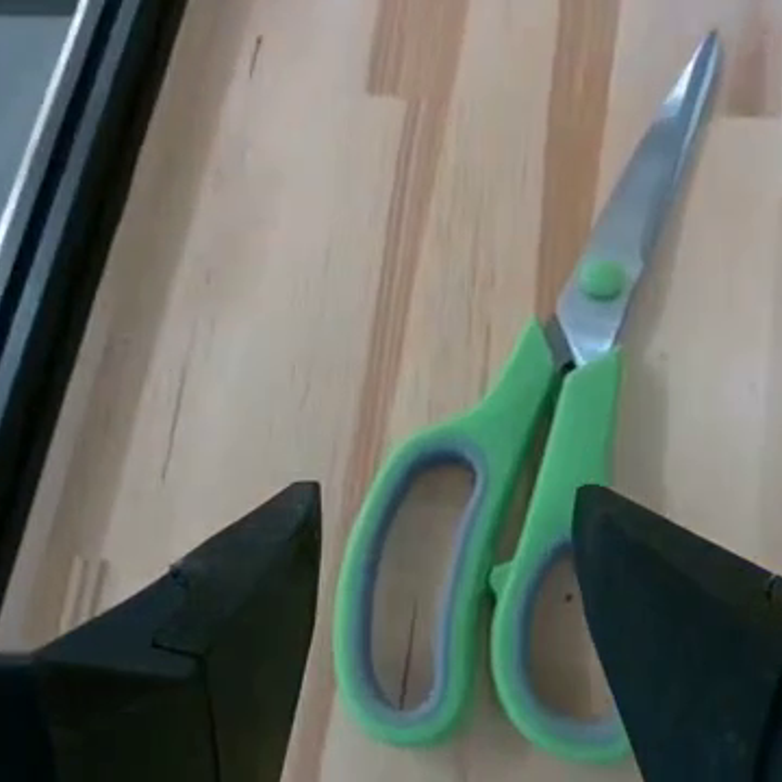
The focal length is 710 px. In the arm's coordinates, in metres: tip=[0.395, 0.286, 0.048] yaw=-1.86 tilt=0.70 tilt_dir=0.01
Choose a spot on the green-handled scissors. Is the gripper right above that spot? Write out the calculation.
Green-handled scissors: pixel (533, 552)
Spot straight below the gripper: (494, 548)
Offset right in the picture ≈ 0.008 m
Offset up in the picture ≈ -0.001 m
Picture right, in the arm's axes = (cos(yaw), sin(yaw)) = (cos(-1.86), sin(-1.86)) = (-0.285, -0.958)
Picture up, in the arm's axes = (-sin(yaw), cos(yaw)) = (0.958, -0.285)
Move = offset right · picture right + offset up · picture up = 0.008 · (-0.285, -0.958) + (-0.001) · (0.958, -0.285) = (-0.003, -0.007) m
Goal = tip + move = (0.395, 0.286) + (-0.003, -0.007) = (0.392, 0.279) m
Distance to move = √((-0.003)² + (-0.007)²) = 0.008 m
Lined up (within 0.02 m)? 0.008 < 0.02, so yes
